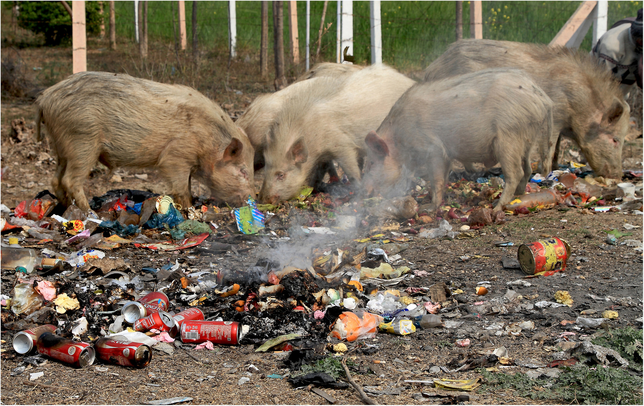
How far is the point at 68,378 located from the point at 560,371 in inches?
116

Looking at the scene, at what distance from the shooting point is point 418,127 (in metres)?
6.79

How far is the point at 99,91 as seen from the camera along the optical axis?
263 inches

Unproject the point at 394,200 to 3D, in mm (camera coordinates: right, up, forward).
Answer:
(903, 30, 6758)

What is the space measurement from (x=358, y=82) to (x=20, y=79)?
26.7 feet

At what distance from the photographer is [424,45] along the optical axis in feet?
41.9

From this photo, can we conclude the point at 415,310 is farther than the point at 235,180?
No

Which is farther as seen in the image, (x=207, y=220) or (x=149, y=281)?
(x=207, y=220)

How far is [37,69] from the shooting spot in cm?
1352

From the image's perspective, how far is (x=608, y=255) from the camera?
5078 mm

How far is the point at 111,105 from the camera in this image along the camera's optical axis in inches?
264

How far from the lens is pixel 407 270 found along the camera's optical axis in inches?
193

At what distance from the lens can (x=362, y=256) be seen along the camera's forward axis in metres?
5.20

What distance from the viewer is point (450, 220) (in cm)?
653

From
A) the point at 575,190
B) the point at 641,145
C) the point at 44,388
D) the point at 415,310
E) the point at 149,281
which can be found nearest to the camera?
the point at 44,388

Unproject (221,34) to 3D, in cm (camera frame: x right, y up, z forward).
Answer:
(-271, 457, 1470)

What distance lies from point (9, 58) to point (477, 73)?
1024cm

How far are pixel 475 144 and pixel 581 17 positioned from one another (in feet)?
19.4

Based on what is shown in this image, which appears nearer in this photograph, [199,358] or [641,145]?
[199,358]

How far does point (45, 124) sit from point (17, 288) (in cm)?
317

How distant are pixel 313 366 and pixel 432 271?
6.54 feet

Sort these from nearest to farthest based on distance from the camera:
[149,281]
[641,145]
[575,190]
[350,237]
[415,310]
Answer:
1. [415,310]
2. [149,281]
3. [350,237]
4. [575,190]
5. [641,145]

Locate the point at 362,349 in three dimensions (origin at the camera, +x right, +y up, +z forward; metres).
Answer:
(0.27, -0.97, 3.59)
